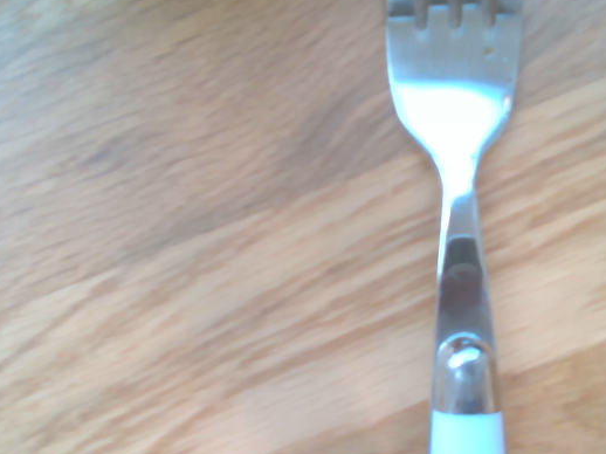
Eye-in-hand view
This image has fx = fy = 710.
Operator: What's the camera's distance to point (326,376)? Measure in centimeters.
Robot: Approx. 14.5 cm.
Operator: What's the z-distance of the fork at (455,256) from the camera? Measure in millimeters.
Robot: Approx. 138 mm.
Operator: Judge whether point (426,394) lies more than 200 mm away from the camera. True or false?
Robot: False.
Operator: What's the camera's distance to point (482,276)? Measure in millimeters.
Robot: Approx. 137 mm.
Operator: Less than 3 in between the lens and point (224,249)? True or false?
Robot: False.
